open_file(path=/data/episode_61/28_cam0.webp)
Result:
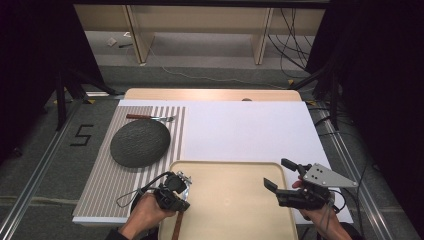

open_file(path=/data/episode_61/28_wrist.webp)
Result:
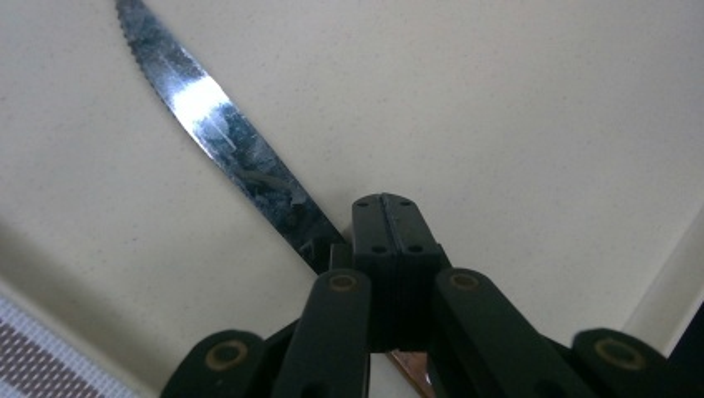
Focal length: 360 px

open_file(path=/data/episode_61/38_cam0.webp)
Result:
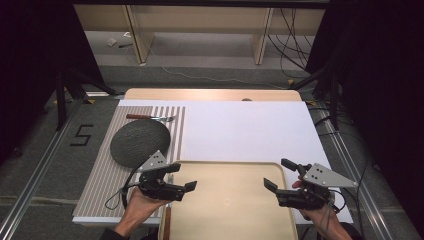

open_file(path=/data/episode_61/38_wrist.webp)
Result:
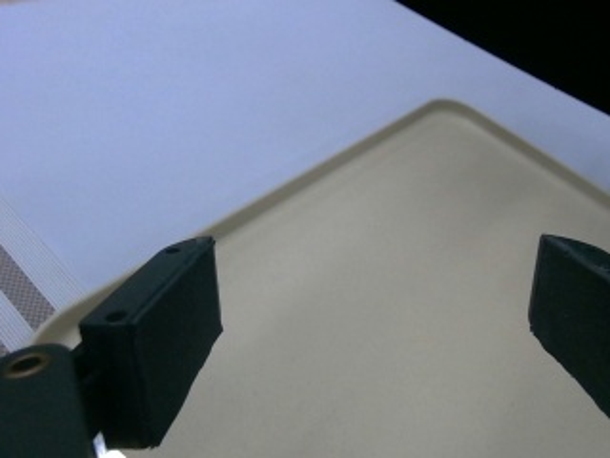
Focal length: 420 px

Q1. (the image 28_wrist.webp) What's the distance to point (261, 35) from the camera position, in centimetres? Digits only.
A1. 12.0

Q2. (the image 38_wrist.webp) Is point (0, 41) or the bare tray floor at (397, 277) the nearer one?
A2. bare tray floor at (397, 277)

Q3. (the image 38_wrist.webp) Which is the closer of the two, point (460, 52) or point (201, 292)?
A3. point (201, 292)

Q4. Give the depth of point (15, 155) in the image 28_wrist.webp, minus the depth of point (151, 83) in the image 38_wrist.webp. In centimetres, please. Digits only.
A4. -24.5

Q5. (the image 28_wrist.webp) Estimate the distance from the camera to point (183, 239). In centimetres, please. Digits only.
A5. 11.5

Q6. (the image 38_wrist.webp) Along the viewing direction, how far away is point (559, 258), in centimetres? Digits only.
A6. 8.2

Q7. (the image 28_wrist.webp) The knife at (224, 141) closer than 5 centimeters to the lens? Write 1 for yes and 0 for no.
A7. 0

